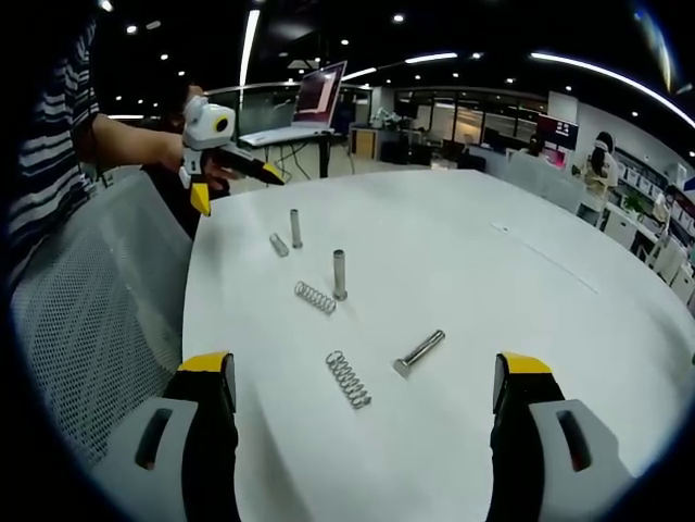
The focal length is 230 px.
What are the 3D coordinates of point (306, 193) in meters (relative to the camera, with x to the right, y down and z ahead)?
(-0.130, -0.166, 0.571)

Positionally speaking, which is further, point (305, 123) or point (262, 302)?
point (305, 123)

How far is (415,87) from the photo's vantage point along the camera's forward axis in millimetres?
4593

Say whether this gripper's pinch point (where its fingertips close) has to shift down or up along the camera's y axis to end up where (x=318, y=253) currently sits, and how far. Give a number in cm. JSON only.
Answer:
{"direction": "up", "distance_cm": 6.7}

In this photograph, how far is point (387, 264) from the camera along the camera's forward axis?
0.31 metres

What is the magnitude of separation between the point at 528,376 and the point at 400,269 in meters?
0.24

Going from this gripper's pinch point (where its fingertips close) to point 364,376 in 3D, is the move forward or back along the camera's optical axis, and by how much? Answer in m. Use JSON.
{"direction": "forward", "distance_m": 0.048}

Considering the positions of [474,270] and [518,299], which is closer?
[518,299]

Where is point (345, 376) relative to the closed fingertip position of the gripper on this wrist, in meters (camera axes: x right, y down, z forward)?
(-0.013, 0.037, 0.047)

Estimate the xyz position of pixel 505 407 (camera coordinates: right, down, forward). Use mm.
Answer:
(55, 56, 58)

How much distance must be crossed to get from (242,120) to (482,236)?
6123 mm

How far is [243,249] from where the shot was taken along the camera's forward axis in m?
0.33

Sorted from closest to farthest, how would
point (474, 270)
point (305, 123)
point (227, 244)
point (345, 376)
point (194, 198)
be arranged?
point (345, 376), point (194, 198), point (474, 270), point (227, 244), point (305, 123)

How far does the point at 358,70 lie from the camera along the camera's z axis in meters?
4.50

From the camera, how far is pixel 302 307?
0.24 m

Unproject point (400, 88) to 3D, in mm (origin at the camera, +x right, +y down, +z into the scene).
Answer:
(1116, -4370, 4726)

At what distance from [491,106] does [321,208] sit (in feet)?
19.15

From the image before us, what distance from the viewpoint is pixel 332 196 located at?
54.6 centimetres

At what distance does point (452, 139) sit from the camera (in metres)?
4.77

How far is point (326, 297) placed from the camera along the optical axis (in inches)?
9.61

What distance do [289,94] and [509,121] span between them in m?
5.41

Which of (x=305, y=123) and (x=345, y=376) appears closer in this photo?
(x=345, y=376)

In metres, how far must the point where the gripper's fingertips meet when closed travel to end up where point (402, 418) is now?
0.07

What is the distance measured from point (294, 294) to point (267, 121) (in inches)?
236.74

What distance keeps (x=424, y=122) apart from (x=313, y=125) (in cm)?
553.3

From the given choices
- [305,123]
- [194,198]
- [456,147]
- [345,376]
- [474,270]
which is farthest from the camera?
[456,147]

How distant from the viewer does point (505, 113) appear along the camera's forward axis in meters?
3.73
